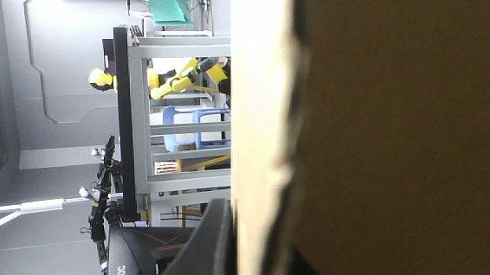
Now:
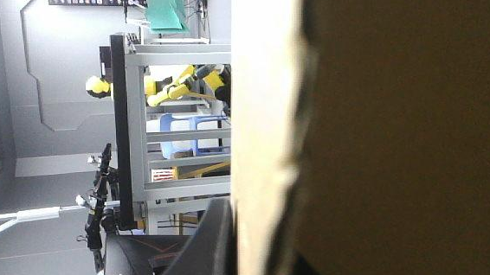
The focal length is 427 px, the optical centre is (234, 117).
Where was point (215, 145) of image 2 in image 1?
[218, 138]
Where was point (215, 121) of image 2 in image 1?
[218, 114]
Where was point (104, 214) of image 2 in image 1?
[107, 206]
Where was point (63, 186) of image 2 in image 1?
[67, 178]
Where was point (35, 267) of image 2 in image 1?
[39, 258]
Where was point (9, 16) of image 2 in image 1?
[12, 9]
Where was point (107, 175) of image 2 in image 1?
[111, 167]
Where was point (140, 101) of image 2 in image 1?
[144, 94]
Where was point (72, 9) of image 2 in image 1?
[75, 1]
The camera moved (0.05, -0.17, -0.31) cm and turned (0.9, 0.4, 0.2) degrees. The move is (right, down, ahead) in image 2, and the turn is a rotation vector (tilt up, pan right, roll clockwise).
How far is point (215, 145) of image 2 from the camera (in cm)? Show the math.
Same point in image 1: (218, 138)
Lens distortion: small
Without the rotation = (218, 138) rotated by (-0.9, -0.4, -0.2) degrees = (215, 145)
Disparity in x = 215 - 215 = 0 px, too small to triangulate
Depth ≈ 367.7 cm
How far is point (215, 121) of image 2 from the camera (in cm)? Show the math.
Same point in image 1: (218, 114)
Lens distortion: small
Without the rotation = (218, 114) rotated by (-0.9, -0.4, -0.2) degrees = (215, 121)
Disparity in x = 215 - 215 = 0 px, too small to triangulate
Depth ≈ 375.9 cm
